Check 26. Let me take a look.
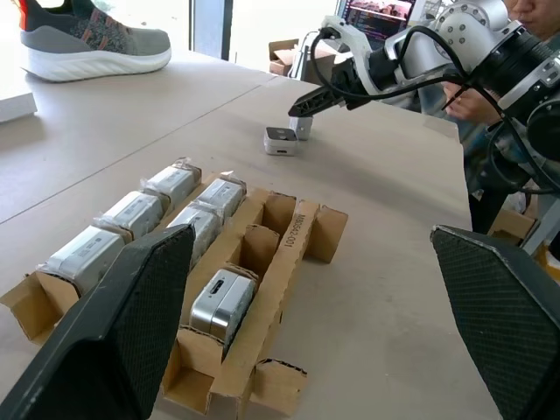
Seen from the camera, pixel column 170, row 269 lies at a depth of 3.3 inches.
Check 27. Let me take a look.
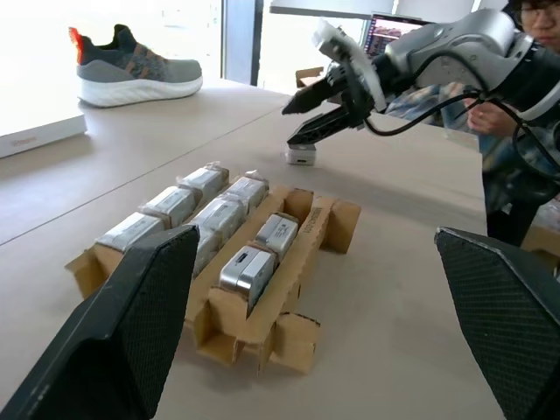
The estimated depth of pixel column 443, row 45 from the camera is 12.8 inches.
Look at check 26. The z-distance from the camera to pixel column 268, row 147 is 17.0 inches.
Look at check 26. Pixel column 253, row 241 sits 9.9 inches from the camera.
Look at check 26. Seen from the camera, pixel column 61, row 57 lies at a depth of 19.5 inches.
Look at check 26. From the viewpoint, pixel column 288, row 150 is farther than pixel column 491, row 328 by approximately 14.3 inches.
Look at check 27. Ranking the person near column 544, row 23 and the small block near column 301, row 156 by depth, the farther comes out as the person.
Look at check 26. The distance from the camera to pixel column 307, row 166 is 16.8 inches.
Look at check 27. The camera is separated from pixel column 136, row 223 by 9.8 inches.
